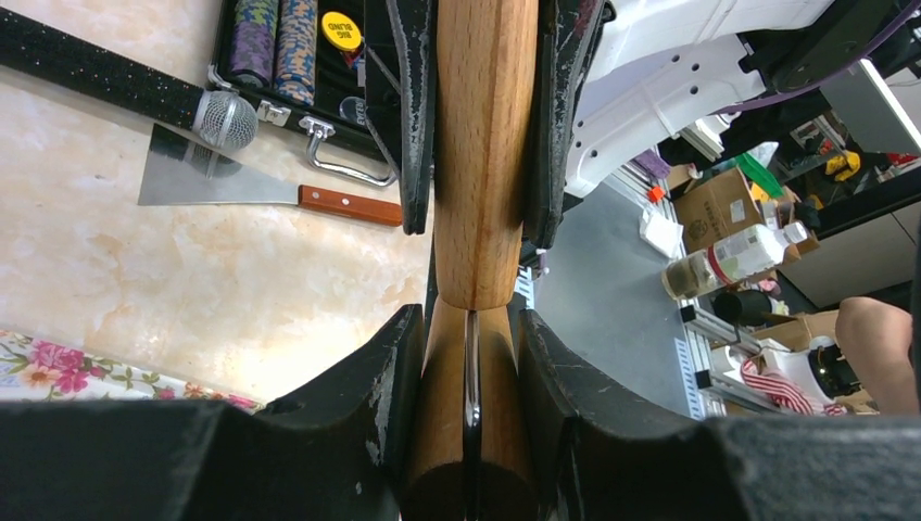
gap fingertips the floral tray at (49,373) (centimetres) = 30.3
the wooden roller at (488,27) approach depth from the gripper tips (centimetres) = 3.0
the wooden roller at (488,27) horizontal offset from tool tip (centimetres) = right 0.5
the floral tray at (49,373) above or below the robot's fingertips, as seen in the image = below
